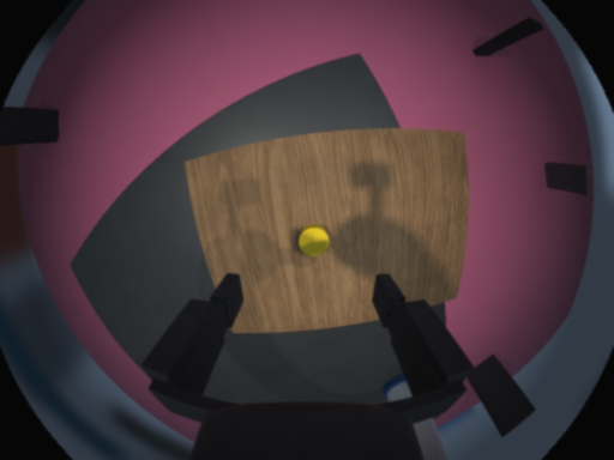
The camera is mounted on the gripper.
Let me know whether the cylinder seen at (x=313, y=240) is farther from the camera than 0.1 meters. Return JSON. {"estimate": true}
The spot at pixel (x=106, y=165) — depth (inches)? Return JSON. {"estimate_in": 32.9}
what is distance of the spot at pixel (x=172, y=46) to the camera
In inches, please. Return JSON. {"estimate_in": 25.8}
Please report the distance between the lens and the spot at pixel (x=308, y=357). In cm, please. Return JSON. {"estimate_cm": 32.6}
